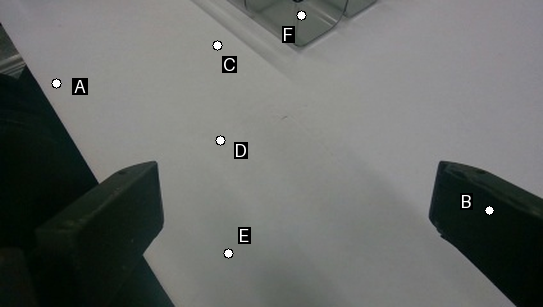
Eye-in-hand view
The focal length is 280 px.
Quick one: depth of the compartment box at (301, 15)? Around 0.251 m.
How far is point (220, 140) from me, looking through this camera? It's about 0.184 m away.
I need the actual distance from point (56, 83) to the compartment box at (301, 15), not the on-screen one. I get 0.208 m.
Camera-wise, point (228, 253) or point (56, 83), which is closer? Pretty sure it's point (228, 253).
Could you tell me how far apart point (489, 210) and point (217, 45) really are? roughly 0.218 m
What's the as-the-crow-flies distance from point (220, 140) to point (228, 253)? roughly 0.073 m
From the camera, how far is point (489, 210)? Estimated at 0.069 m.
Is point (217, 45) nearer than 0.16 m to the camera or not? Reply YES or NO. NO
